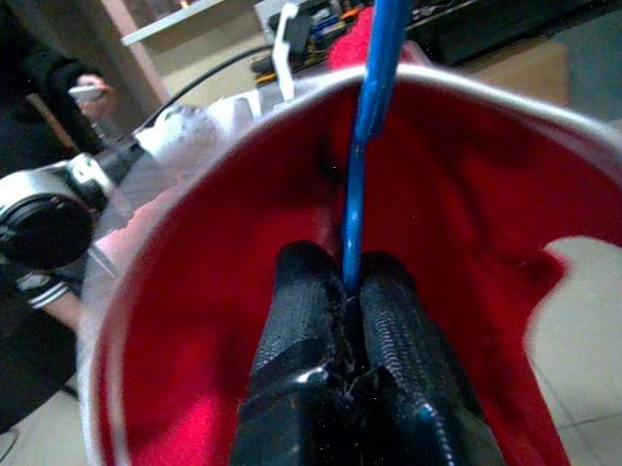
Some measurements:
Which has the larger distance to the camera, the surface at (370, 292) or the surface at (97, 195)? Reply in plain English.
I'd go with the surface at (97, 195).
Which has the larger distance to the camera, the surface at (67, 193) or the surface at (361, 291)? Reply in plain English.
I'd go with the surface at (67, 193).
Which has the larger distance to the camera, the surface at (112, 176) or the surface at (384, 317)? Reply in plain English.
I'd go with the surface at (112, 176).
Determine the distance from the surface at (97, 195) to the surface at (375, 38). Reply in plain English.
Roughly 33.1 cm in a straight line.
Is the surface at (375, 38) less than 4 cm out from the lens?
no
